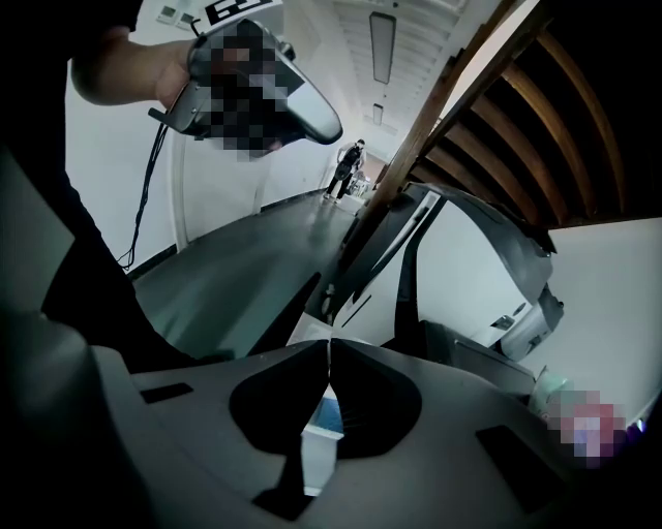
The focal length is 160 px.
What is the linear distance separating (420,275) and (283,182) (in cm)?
221.9

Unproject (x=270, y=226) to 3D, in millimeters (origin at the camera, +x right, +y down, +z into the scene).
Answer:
(-687, -431, 1728)

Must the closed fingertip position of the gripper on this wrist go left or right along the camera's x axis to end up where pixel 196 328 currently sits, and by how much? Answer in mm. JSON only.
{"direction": "left", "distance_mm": 718}

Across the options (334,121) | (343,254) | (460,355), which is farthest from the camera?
(343,254)

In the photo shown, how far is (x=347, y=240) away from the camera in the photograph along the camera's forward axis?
200.1 cm

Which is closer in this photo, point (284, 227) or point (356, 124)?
point (284, 227)

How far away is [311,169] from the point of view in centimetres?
265.7

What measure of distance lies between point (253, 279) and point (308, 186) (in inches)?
99.47

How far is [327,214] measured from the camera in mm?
2840

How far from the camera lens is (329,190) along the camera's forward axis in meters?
3.802

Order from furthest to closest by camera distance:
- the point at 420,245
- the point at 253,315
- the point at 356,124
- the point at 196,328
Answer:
the point at 356,124 > the point at 253,315 > the point at 196,328 > the point at 420,245

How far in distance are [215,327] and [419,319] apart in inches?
38.09

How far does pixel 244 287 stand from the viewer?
100.3cm

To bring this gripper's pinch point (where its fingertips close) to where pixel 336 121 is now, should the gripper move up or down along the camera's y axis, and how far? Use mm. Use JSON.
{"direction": "up", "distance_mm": 167}

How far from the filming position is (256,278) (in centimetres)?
110.8

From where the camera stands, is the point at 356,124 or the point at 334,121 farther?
the point at 356,124

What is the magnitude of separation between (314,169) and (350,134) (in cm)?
161.4

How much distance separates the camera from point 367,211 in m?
1.459

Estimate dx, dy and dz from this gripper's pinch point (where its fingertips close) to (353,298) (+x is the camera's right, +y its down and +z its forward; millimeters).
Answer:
(118, 108, 607)

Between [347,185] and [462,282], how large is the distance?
3851 millimetres

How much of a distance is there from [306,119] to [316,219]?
7.953 ft

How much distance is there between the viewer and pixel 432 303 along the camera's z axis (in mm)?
368

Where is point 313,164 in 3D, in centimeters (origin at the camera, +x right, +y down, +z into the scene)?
(-29.0, -185.2, 262.1)

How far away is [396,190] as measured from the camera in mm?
1235

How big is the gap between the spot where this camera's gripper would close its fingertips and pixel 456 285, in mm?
389

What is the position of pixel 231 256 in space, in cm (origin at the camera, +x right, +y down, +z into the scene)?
(-80.0, -5.7, 114.8)
